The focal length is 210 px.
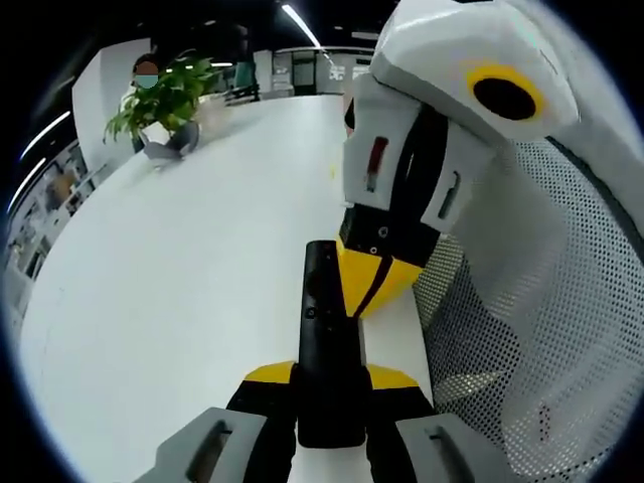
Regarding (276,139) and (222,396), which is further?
(276,139)

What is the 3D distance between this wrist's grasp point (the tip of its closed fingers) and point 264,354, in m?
0.05

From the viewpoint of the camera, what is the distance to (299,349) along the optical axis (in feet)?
0.40

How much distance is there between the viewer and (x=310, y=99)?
94.2 cm

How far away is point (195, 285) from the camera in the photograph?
16.8 centimetres

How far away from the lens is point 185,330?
138 mm

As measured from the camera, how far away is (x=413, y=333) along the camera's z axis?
0.14 meters

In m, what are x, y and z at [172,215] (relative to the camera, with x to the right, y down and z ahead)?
(-0.231, -0.061, 0.239)

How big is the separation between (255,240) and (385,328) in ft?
0.48

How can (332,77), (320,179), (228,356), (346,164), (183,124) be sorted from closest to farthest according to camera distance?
(346,164) < (228,356) < (320,179) < (183,124) < (332,77)

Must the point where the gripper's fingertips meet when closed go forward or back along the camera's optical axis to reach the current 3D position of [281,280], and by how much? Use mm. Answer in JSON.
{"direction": "forward", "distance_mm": 50}

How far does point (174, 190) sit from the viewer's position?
0.946 ft

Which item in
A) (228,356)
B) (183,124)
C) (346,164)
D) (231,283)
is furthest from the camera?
(183,124)

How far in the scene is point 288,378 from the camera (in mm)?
87

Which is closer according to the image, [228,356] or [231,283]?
[228,356]

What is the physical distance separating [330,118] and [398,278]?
0.63 meters

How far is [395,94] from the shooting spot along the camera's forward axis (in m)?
0.07

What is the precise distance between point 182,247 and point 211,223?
0.150 ft

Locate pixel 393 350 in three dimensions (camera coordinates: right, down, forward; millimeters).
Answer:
(43, 66, 136)

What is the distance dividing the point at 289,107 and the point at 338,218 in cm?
83.5

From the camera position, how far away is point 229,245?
0.20m

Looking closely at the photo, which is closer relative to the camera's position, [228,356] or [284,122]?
[228,356]

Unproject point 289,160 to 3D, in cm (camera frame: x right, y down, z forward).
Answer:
(-7.4, -16.6, 33.1)

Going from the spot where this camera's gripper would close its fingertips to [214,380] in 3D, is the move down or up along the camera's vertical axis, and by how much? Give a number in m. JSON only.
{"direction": "down", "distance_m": 0.037}

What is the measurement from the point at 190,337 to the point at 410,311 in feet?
0.59

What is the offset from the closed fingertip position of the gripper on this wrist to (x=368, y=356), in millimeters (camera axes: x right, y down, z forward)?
(27, 17, 9)

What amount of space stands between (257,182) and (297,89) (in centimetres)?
630.2
